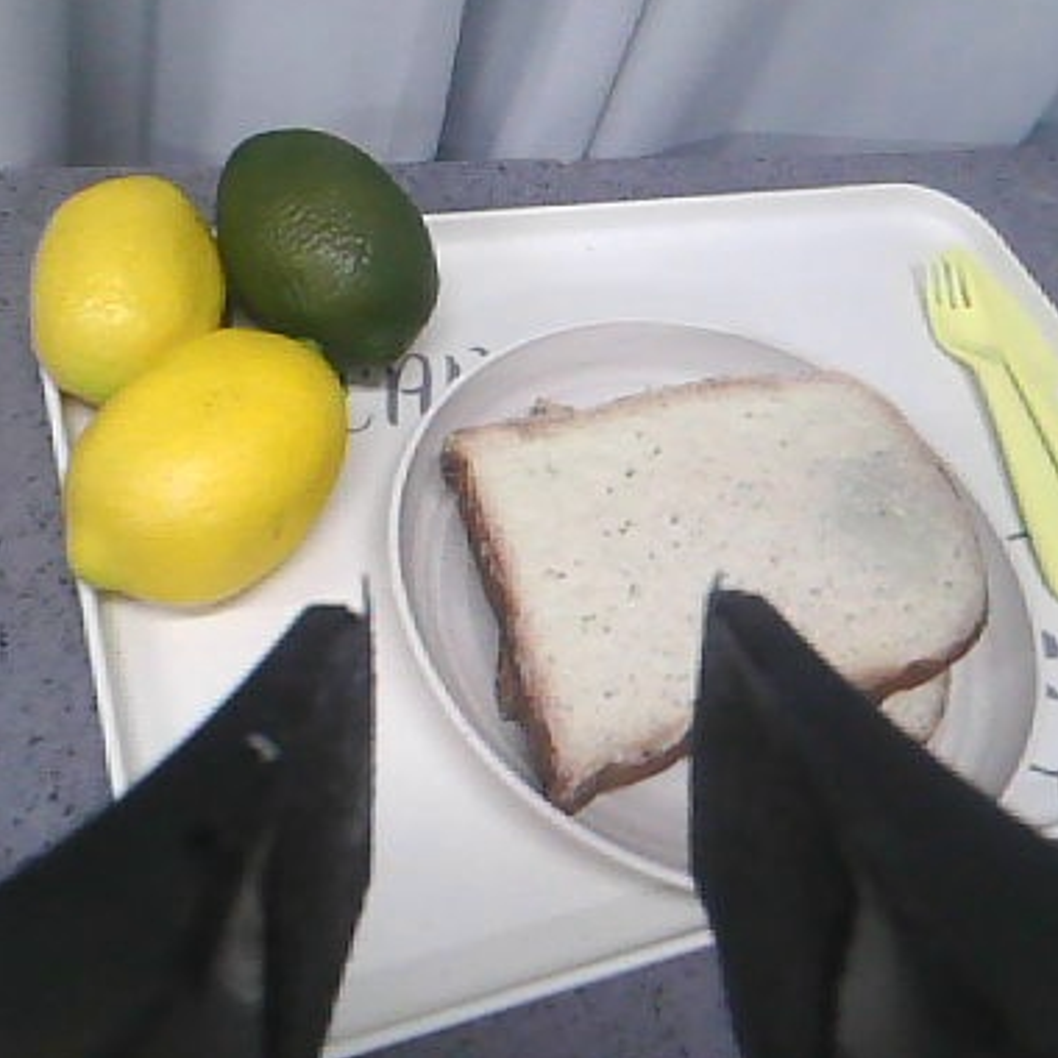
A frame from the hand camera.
Q1. Not the length, the width: how wide is the lemon at (129, 277)? Round it.
A1. 6 centimeters

Q2. Could you estimate how far the lemon at (129, 277) is from the camera? Round it.
A2. 39 centimeters

Q3. Now find how far the round white plate at (580, 366) is from the lemon at (129, 277). Round it.
A3. 16 centimeters

